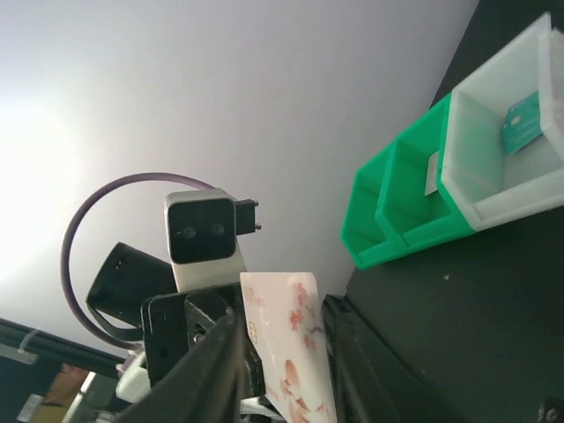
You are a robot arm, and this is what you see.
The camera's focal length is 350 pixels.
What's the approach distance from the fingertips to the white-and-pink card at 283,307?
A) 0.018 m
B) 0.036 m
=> A
